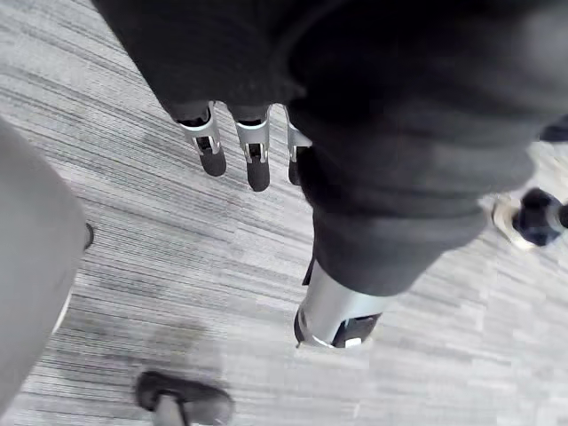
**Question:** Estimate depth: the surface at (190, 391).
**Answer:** 0.510 meters.

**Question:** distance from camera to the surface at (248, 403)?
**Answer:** 0.572 meters.

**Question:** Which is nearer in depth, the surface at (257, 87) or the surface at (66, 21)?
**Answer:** The surface at (257, 87).

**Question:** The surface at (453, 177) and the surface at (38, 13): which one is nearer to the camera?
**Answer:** The surface at (453, 177).

